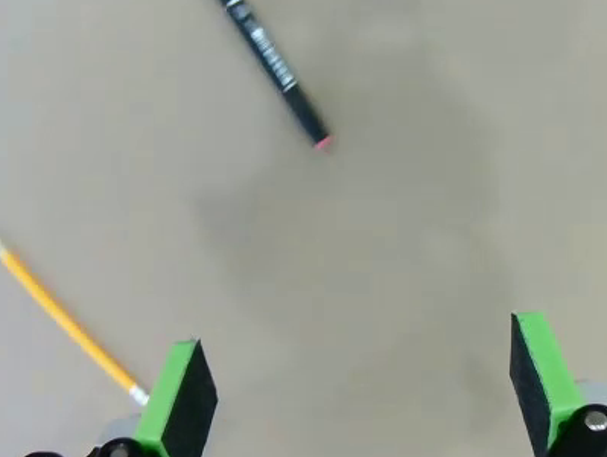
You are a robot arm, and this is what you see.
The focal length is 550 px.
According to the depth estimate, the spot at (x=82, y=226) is 31.9cm from the camera.
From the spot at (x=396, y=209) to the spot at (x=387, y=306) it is 5.8cm.
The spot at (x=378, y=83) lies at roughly 28.0cm from the camera.
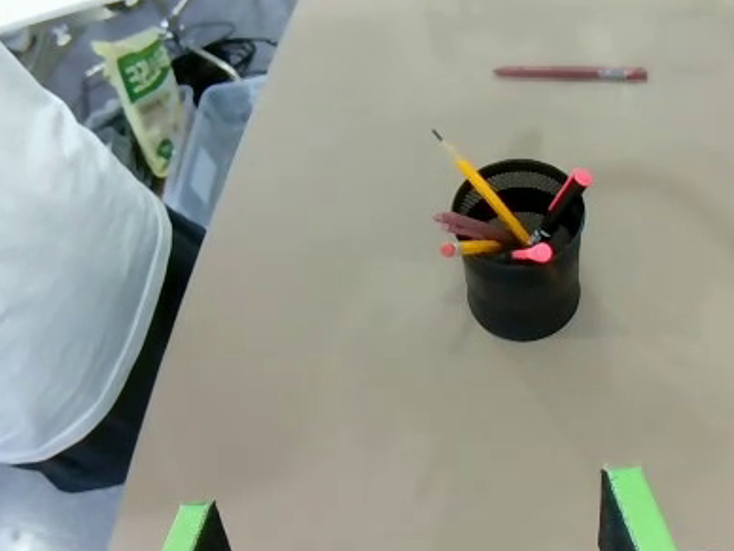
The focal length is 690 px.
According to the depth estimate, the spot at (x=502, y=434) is 44.4cm from the camera.
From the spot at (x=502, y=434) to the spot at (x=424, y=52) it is 39.1cm.
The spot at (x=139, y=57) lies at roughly 174.5cm from the camera.
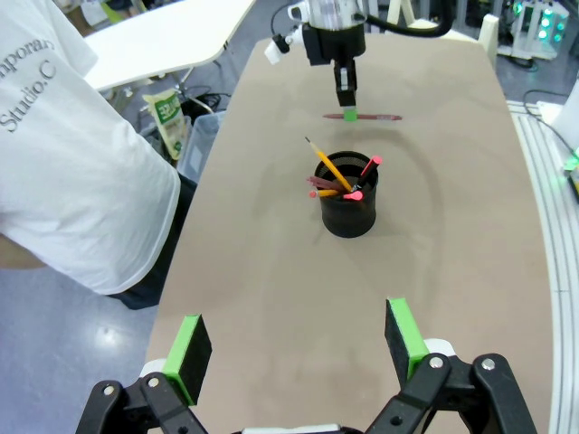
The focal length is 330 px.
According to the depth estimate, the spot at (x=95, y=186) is 49.1cm from the camera.
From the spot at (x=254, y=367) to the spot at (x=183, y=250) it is 22.9cm.
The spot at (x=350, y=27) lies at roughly 41.2cm from the camera.
